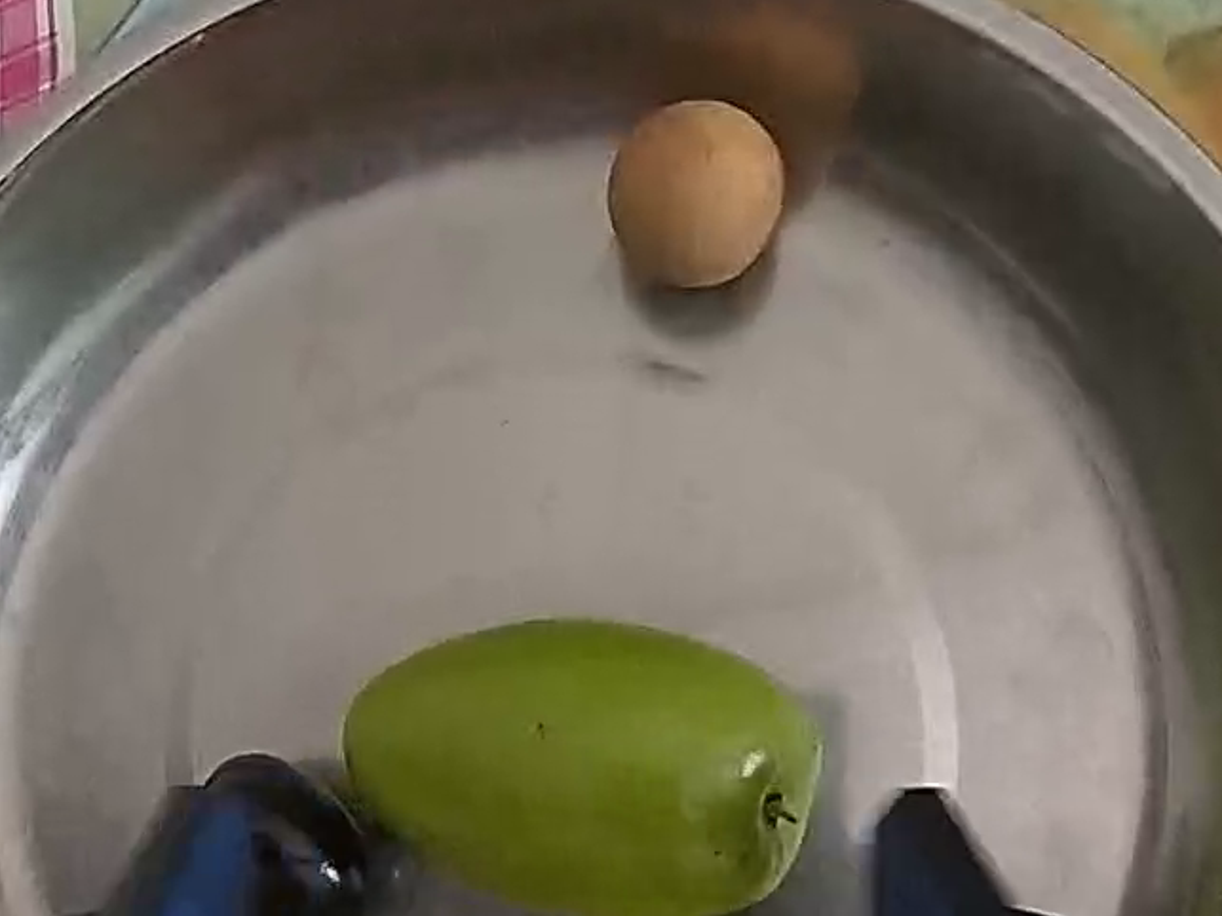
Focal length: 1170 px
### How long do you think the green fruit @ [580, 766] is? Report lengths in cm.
Looks like 5.6cm.

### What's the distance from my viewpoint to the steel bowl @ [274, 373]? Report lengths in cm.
Its depth is about 17.6cm.

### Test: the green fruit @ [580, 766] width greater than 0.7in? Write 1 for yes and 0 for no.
1

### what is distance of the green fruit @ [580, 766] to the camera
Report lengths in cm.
The green fruit @ [580, 766] sits about 12.6cm away.

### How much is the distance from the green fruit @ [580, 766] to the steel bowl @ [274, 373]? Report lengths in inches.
Somewhere around 3.3in.

